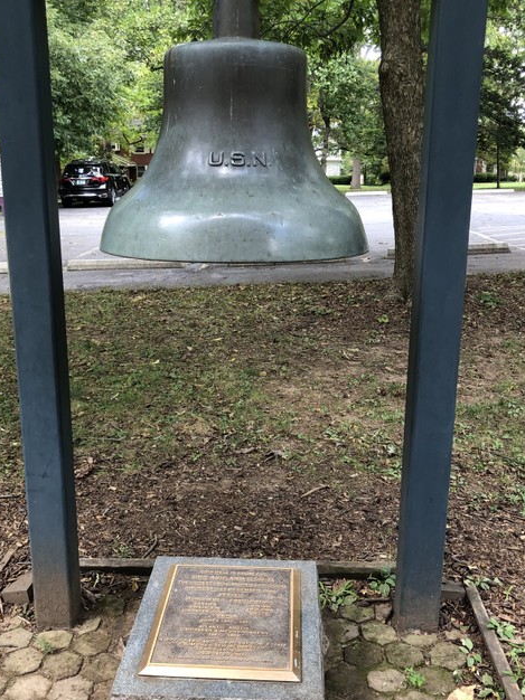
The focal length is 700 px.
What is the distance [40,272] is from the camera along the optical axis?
2.43 metres

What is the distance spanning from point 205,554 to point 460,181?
6.75 feet

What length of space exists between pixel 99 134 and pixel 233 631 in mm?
25399

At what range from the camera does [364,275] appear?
387 inches

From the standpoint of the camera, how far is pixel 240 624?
7.93ft

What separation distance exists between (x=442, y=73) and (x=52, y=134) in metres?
1.33

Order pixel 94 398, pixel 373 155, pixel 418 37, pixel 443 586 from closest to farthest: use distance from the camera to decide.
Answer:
pixel 443 586, pixel 94 398, pixel 418 37, pixel 373 155

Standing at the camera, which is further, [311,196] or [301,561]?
[301,561]

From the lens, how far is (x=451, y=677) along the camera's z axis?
258 centimetres

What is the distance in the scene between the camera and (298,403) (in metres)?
5.25

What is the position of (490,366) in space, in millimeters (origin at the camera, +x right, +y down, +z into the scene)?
(1927, 139, 6032)

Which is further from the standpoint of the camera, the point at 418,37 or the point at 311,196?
the point at 418,37

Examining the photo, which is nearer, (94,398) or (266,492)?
(266,492)

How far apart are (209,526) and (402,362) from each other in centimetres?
300

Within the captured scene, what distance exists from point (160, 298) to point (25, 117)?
6.47 metres

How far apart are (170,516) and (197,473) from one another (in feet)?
1.63

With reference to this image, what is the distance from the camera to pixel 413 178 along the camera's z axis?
6.91 m

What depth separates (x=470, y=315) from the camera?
7.48 m

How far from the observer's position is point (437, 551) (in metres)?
2.73

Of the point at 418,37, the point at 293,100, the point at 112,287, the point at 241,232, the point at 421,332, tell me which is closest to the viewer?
the point at 241,232

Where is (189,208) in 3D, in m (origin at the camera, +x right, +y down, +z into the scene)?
(-0.19, -0.37, 1.83)

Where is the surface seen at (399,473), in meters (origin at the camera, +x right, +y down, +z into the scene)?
(0.80, 0.72, 4.14)

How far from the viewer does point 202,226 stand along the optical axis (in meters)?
1.77
